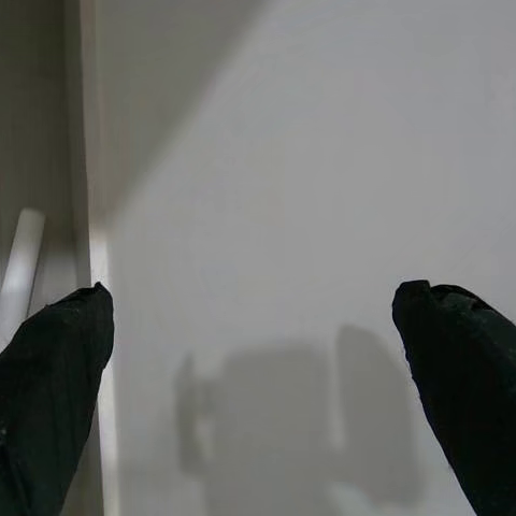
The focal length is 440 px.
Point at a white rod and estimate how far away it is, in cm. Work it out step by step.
Position in the image: (16, 281)
Endpoints: (1, 286), (31, 293)
Size in the image = √((31 - 1)² + (293 - 286)²) = 31 px
Real size ≈ 3.4 cm
Depth = focal length × real size / size in the image = 440 × 3.4 / 31 = 48.3 cm
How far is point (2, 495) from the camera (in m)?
0.06
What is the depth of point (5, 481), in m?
0.06
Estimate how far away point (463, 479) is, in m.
0.08
